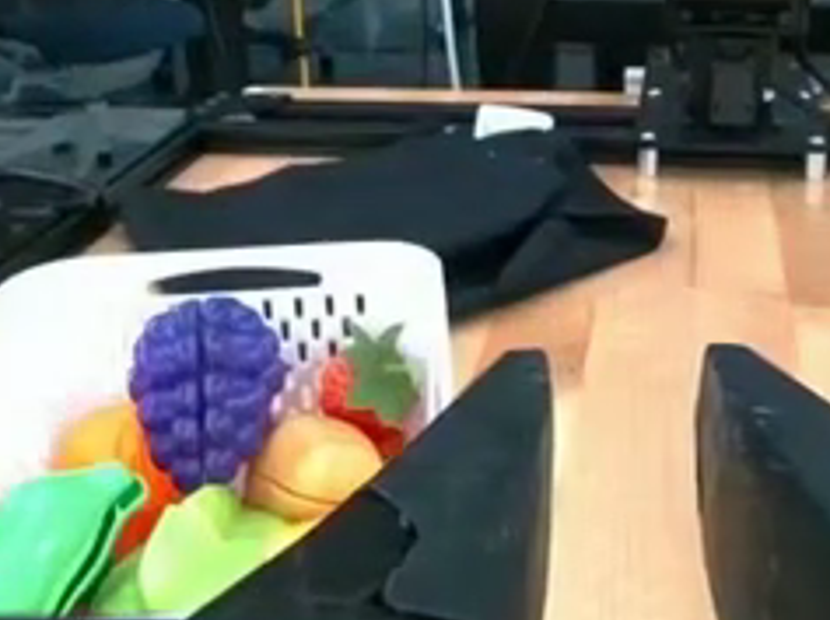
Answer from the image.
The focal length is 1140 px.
Operator: Which side should I shove the produce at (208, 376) from, left or right, so it slides out of the frame across the closer side edge? Return JSON.
Robot: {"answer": "right"}
Operator: To correct an aim that landed on the produce when the red toy strawberry at (369, 387) was the target, which way in the image should it move, right or left? Return JSON.
Robot: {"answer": "right"}
